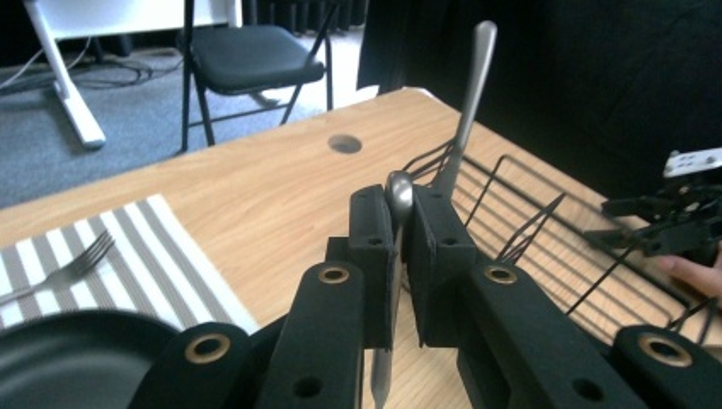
- From where the camera stands, is the fork near [72, 263] or the plate near [77, 358] closer?
- the plate
- So how far away from us is the knife near [397, 195] in this picture?
- roughly 97 mm
- What is the depth separation between the surface at [595, 19] and the surface at [295, 29], the farther of the two?
- roughly 1236 mm
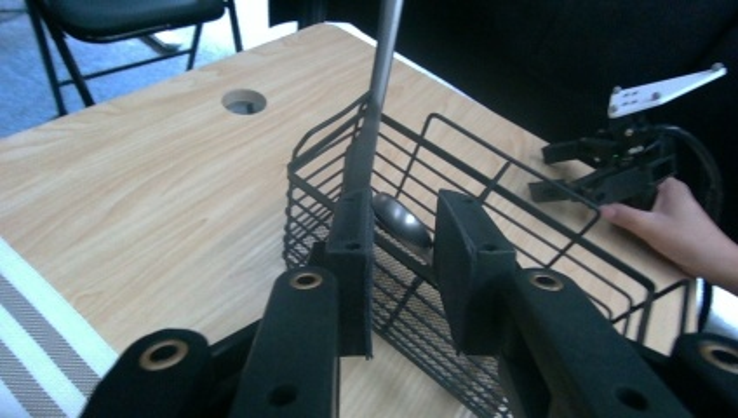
- From where the camera stands, is the surface at [206, 126] or the surface at [133, 307] closer?
- the surface at [133, 307]
- So how far away from us is the surface at [49, 371] in this picture?
- roughly 232 mm
- What is the depth separation between the surface at [166, 82] and the surface at [442, 86], the farther of the two?
- roughly 117 mm
